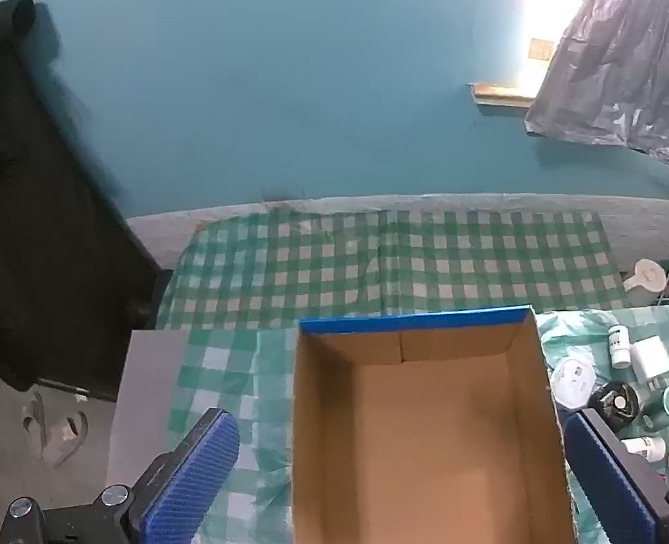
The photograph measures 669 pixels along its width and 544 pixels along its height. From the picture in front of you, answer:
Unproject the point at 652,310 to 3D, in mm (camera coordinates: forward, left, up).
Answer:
(414, -437, -48)

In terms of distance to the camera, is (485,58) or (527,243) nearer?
(485,58)

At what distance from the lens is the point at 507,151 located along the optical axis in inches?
32.56

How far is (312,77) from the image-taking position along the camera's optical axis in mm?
737

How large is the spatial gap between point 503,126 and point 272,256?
2.122ft

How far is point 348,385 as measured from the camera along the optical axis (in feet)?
1.444

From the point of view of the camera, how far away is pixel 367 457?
38.9 centimetres

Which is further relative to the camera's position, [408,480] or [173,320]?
[173,320]

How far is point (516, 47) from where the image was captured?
61.3 centimetres

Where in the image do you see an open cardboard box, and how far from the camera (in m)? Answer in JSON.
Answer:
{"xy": [428, 474], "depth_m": 0.367}

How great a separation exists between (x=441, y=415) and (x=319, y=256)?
2.106 feet

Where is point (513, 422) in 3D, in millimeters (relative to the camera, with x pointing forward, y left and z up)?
(379, -193, -166)

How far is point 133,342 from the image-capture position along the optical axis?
1.716 feet

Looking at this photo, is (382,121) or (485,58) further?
(382,121)

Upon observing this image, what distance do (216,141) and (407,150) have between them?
0.456 m

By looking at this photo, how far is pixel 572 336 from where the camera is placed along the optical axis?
42.1 centimetres

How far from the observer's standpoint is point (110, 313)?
1079 millimetres

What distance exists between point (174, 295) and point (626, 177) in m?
1.236
